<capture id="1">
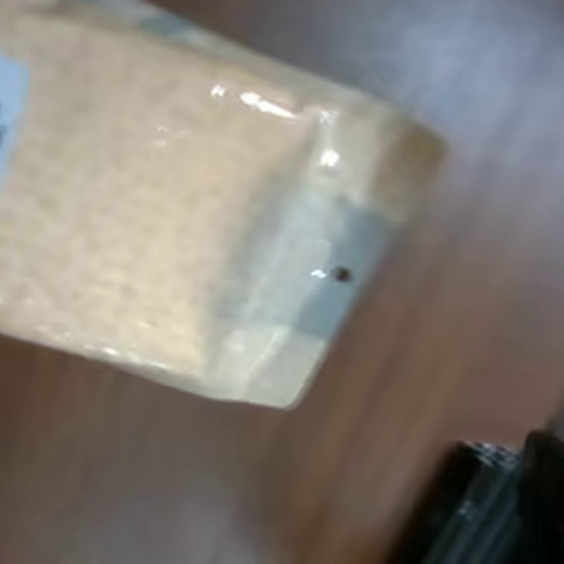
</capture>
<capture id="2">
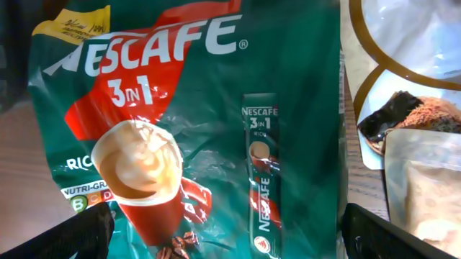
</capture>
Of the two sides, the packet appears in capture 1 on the left.
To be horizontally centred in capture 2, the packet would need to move left.
